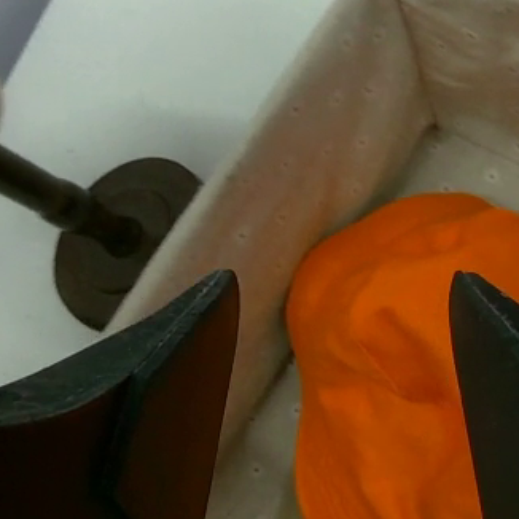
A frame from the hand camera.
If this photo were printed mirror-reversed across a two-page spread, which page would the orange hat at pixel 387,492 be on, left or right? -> left
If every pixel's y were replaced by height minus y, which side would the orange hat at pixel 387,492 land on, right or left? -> right
